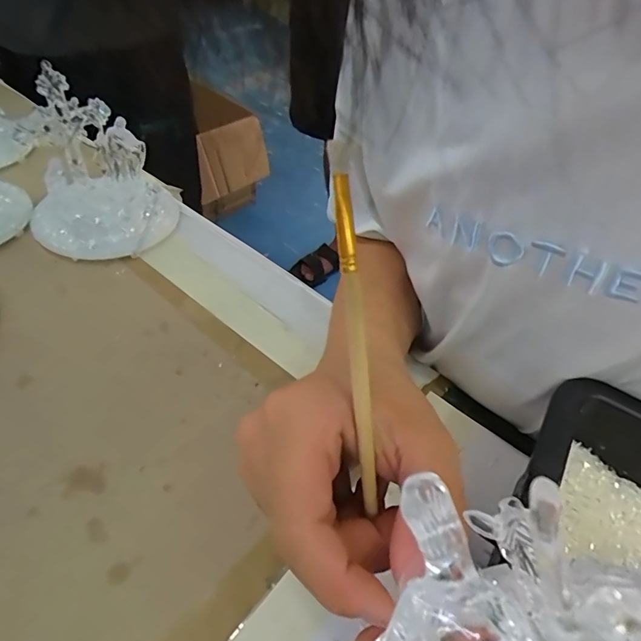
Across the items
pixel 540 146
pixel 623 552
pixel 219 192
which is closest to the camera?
pixel 540 146

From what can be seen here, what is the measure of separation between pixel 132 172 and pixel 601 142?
1.307 ft

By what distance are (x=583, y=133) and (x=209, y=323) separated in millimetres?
280

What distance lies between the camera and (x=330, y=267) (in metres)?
1.472

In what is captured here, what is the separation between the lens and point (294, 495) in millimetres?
145

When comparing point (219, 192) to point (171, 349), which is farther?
point (219, 192)

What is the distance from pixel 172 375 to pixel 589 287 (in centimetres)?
26.8

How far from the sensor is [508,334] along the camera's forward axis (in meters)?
0.252

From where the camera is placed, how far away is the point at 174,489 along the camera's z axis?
27.2cm

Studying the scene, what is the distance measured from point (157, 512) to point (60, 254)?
0.255 meters

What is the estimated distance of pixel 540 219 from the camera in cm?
20.1

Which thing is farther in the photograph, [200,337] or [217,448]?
[200,337]

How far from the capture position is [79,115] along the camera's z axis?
387 millimetres

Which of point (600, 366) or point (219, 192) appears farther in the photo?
point (219, 192)

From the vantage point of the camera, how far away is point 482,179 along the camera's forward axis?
210mm

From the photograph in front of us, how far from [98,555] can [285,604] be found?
10.6cm

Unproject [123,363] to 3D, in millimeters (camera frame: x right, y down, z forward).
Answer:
(-145, 32, 329)

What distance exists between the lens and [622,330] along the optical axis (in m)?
0.210

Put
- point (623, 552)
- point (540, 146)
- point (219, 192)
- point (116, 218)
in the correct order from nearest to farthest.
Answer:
1. point (540, 146)
2. point (623, 552)
3. point (116, 218)
4. point (219, 192)

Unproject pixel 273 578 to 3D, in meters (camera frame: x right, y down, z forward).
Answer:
(-0.026, 0.142, 0.244)

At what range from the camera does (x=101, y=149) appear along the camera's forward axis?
0.405 metres

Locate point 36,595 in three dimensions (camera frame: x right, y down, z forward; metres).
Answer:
(-0.147, 0.142, 0.230)

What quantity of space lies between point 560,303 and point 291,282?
0.231 m
